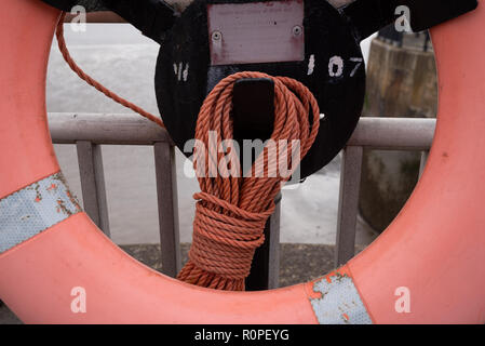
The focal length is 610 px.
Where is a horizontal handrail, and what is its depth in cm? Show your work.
Position in the image: (105, 129)
Opposite edges: (49, 125), (167, 133)
Size in the image = √((167 - 49)² + (133 - 125)²) = 118 px
Actual size ≈ 17.5 cm
Depth = focal length · actual size / size in the image = 610 · 17.5 / 118 = 90.5 cm
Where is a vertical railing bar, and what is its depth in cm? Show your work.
Position in the image: (167, 207)
Opposite edges: (163, 142), (172, 276)
Size in the image = √((172 - 163)² + (276 - 142)²) = 134 px
Actual size ≈ 20.6 cm
Depth = focal length · actual size / size in the image = 610 · 20.6 / 134 = 93.8 cm
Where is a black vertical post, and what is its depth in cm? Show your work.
Position in the image: (258, 128)
Opposite edges: (252, 80), (267, 288)
Size in the image = √((267 - 252)² + (288 - 80)²) = 209 px
Actual size ≈ 24.4 cm
Depth = focal length · actual size / size in the image = 610 · 24.4 / 209 = 71.2 cm
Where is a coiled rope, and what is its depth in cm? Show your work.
Position in the image: (225, 176)
Opposite edges: (231, 77), (236, 289)
Size in the image = √((236 - 231)² + (289 - 77)²) = 212 px
Actual size ≈ 24.1 cm
Depth = focal length · actual size / size in the image = 610 · 24.1 / 212 = 69.3 cm
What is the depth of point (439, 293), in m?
0.668
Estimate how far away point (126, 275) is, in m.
0.692
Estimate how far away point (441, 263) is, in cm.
67.0
